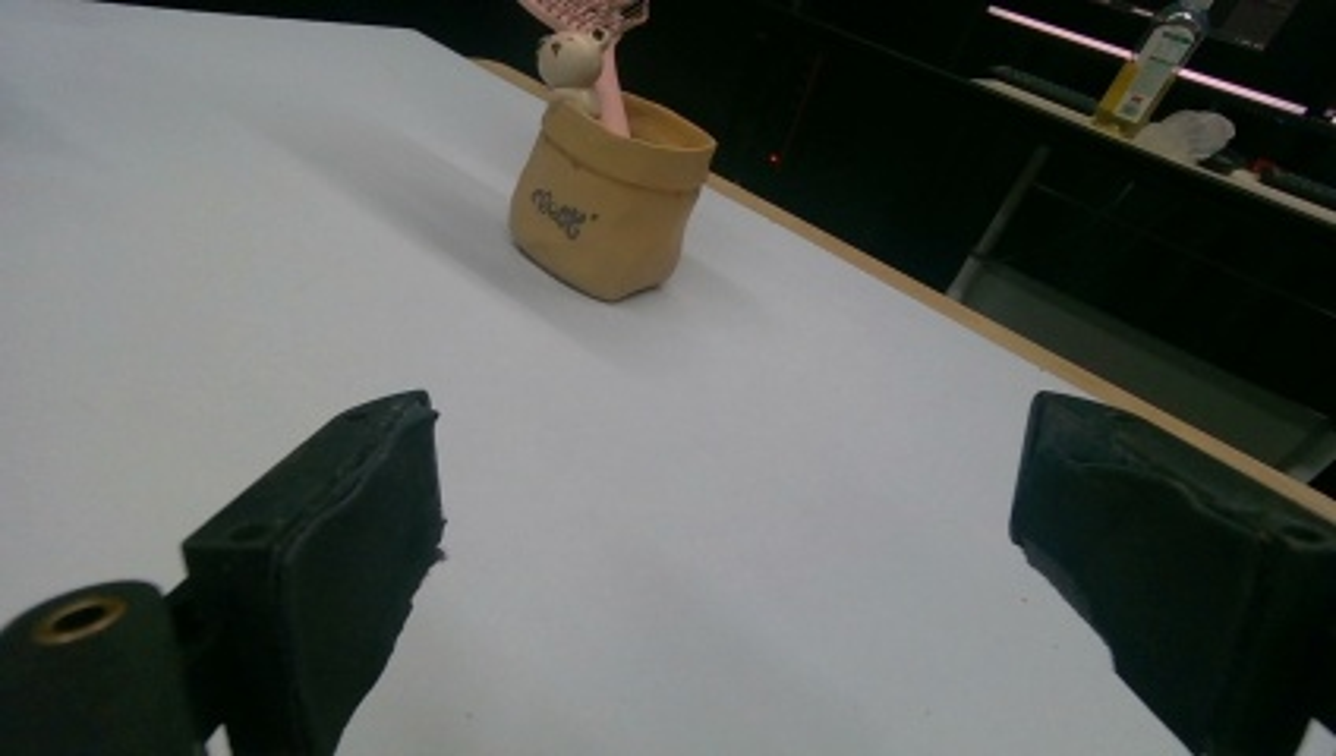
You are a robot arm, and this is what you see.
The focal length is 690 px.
> Could a parallel gripper set to 0.04 m close around the tan pot? Reply YES or NO.
NO.
